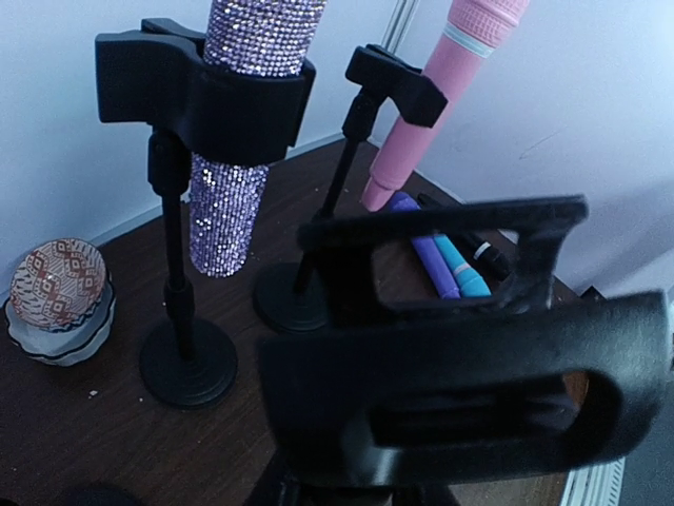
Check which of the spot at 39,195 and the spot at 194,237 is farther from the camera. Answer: The spot at 39,195
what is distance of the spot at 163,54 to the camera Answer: Approx. 4.4 in
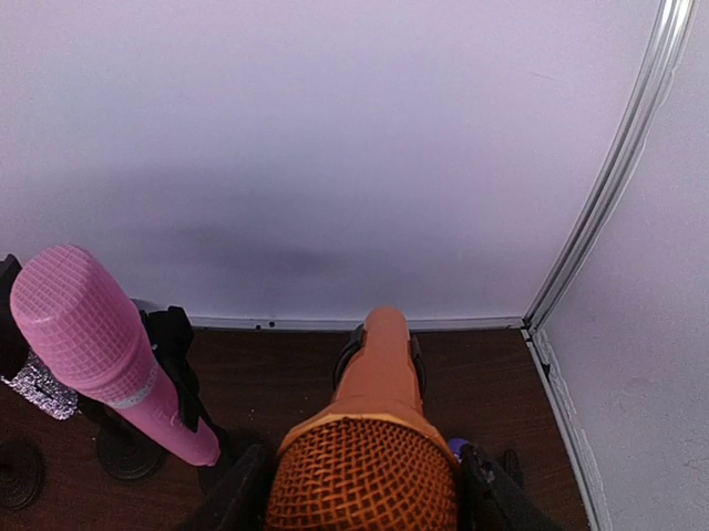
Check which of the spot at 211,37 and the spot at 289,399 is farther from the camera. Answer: The spot at 289,399
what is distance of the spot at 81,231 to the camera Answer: Approx. 18.5 in
